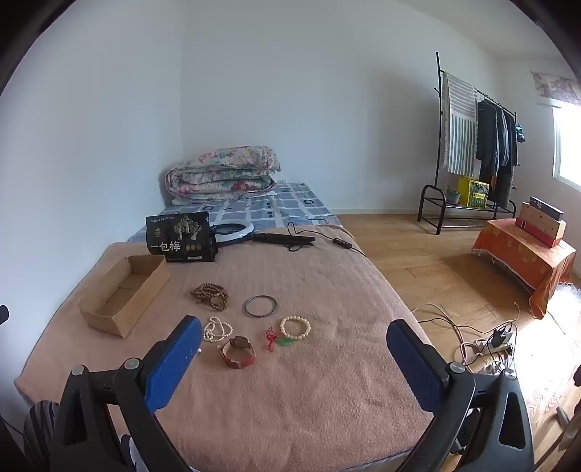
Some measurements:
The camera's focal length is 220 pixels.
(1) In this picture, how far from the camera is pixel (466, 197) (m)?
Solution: about 1.60 m
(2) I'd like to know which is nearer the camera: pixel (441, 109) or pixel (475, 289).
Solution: pixel (475, 289)
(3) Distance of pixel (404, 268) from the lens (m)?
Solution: about 1.19 m
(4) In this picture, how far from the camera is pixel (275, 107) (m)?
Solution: about 1.53 m
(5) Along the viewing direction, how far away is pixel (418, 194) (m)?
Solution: about 2.01 m
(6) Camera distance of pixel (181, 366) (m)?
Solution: about 0.08 m
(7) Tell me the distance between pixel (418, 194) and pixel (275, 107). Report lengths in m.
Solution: about 1.63 m
